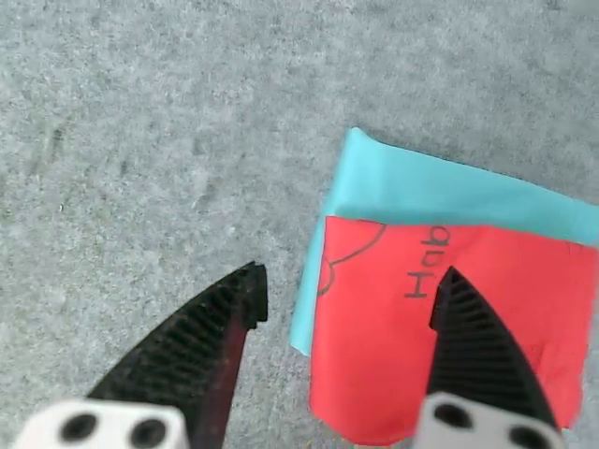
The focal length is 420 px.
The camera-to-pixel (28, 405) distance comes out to 27.3 cm.
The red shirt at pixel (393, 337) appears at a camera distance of 24.9 cm.
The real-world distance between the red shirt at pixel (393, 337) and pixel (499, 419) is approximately 18.1 cm.
